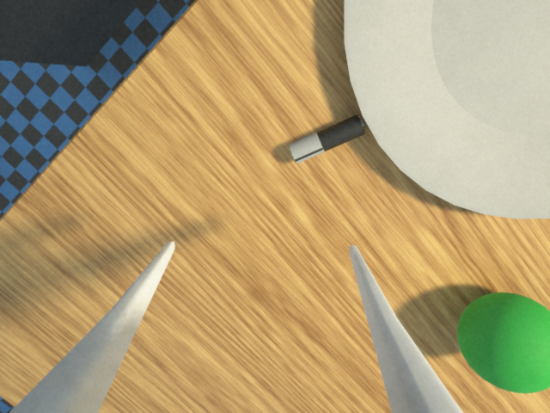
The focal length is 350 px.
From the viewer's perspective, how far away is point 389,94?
0.22 metres

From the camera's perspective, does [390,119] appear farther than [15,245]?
No

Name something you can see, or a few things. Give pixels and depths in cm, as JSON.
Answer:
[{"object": "ball", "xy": [507, 342], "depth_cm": 22.4}, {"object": "battery", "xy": [326, 138], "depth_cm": 23.2}]

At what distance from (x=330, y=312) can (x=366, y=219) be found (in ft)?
0.29

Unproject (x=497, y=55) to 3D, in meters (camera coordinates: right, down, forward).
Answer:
(0.138, -0.093, 0.217)

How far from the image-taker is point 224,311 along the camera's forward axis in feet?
0.99

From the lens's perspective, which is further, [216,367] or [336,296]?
[216,367]

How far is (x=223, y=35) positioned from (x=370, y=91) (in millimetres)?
102

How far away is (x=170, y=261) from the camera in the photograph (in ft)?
0.95

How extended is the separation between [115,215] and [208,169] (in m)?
0.09

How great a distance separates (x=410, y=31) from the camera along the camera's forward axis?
21.3 cm

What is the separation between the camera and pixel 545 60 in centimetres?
21.6

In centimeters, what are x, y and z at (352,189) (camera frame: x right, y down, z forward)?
(5.7, -1.2, 25.7)

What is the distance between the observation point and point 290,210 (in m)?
0.27

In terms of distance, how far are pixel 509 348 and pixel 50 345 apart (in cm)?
37.8

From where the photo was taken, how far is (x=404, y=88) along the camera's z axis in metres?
0.22

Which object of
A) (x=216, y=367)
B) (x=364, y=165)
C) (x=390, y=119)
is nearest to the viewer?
(x=390, y=119)

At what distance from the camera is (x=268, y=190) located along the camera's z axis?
262mm
